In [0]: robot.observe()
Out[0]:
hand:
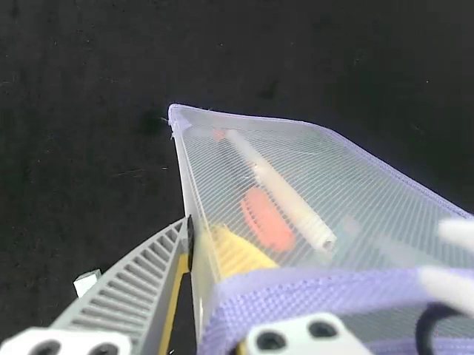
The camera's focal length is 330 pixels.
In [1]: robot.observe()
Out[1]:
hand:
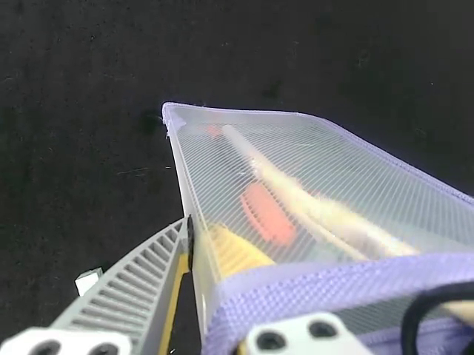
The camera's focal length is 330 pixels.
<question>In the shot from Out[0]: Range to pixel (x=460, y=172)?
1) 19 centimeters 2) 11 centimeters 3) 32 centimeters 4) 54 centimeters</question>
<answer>3</answer>
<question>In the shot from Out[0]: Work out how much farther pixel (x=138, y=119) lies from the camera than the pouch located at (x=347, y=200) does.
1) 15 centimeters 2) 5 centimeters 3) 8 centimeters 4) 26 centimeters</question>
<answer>3</answer>
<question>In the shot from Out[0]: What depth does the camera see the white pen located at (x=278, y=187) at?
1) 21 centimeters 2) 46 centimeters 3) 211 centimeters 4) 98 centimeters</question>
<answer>1</answer>
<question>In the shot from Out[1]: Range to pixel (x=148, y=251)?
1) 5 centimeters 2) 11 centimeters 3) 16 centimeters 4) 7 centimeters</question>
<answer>2</answer>
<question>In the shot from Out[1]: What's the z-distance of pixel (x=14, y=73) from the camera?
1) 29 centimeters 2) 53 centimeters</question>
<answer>1</answer>
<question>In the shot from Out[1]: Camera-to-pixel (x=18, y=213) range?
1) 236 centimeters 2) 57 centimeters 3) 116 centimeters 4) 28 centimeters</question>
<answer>4</answer>
